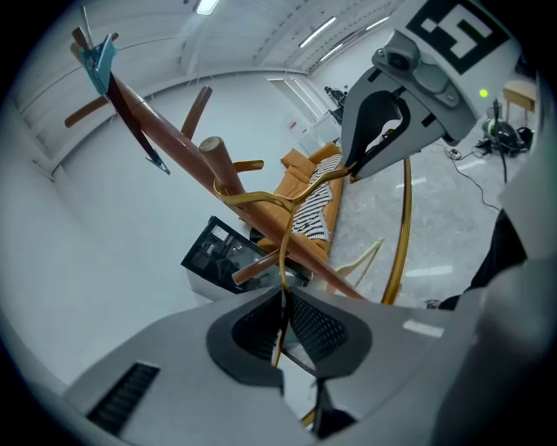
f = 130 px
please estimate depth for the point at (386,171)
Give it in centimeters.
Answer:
130.2 centimeters.
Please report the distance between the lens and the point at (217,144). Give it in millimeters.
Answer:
80 millimeters.
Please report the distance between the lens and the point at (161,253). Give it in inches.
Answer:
33.6 inches.
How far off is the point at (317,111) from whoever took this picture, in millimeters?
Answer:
3601 millimeters.
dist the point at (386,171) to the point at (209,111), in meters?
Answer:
2.403 meters.
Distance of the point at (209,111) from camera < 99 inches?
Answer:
Yes.
